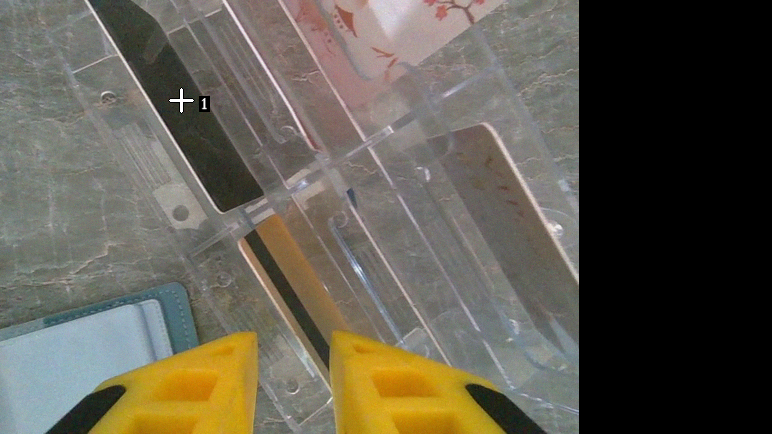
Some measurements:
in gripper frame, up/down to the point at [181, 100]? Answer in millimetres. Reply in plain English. To bring the jaws onto the point at [181, 100] vertically in the wrist view, the gripper should travel 48 mm up.
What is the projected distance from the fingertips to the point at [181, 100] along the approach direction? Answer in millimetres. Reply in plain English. The approach-axis offset between the TCP and the point at [181, 100] is 107 mm.
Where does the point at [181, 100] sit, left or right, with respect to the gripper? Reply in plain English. Relative to the gripper, the point at [181, 100] is on the left.
